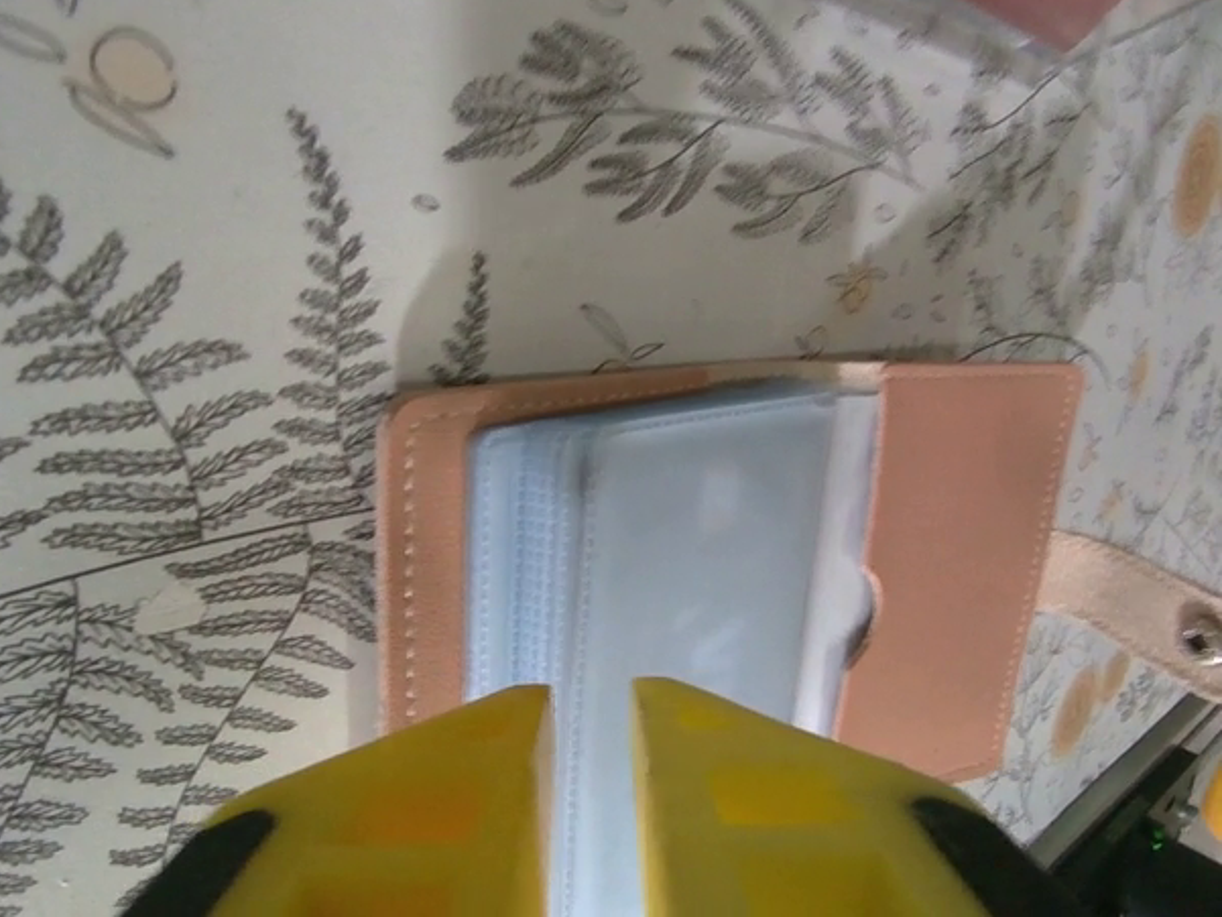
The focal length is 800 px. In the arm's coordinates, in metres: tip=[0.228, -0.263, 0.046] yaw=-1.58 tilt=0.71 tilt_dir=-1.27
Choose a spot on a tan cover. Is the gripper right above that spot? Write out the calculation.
Tan cover: pixel (970, 434)
Going straight down, the gripper lands at: (494, 649)
Gap right in the image ≈ 0.105 m
Gap up in the image ≈ 0.015 m
Image right, in the arm's axes = (cos(yaw), sin(yaw)) = (cos(-1.58), sin(-1.58)) = (-0.009, -1.000)
Image up, in the arm's axes = (-sin(yaw), cos(yaw)) = (1.000, -0.009)
Move = gap right × image right + gap up × image up = 0.105 × (-0.009, -1.000) + 0.015 × (1.000, -0.009) = (0.014, -0.105) m
New position = tip + move = (0.228, -0.263) + (0.014, -0.105) = (0.242, -0.368) m
Distance to move = √(0.014² + (-0.105)²) = 0.106 m
Lined up (within 0.02 m)? 0.106 ≥ 0.02, so no
